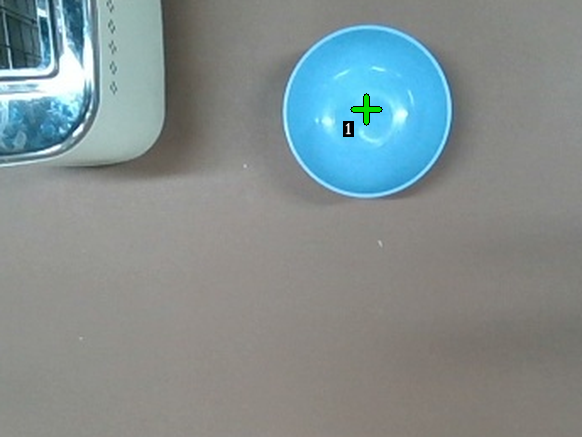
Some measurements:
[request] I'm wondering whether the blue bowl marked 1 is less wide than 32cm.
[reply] yes
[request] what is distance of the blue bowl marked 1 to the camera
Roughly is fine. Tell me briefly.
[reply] 56cm.
